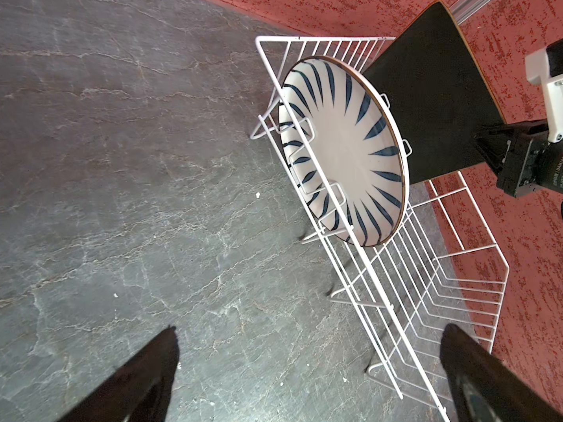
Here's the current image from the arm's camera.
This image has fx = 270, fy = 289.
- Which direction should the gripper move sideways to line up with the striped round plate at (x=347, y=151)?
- right
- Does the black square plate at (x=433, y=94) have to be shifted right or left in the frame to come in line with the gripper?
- left
